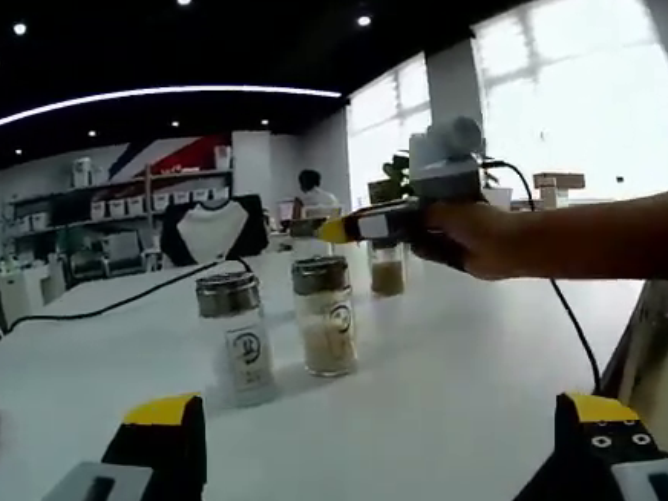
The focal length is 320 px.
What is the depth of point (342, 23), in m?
2.721
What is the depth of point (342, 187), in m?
4.610
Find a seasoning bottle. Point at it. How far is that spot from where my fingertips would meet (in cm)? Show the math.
Where the fingertips would meet: pixel (376, 382), depth ≈ 12.4 cm
Seasoning bottle: pixel (322, 290), depth ≈ 22.8 cm
Ahead = object depth − fingertip depth = 22.8 − 12.4 = 10.4 cm
Right of the fingertips ≈ -4.0 cm
Down from the fingertips ≈ -2.8 cm
Total distance = √(ahead² + right² + down²) = √(10.4² + (-4.0)² + (-2.8)²) = 11.5 cm
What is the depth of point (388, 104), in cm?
362.2
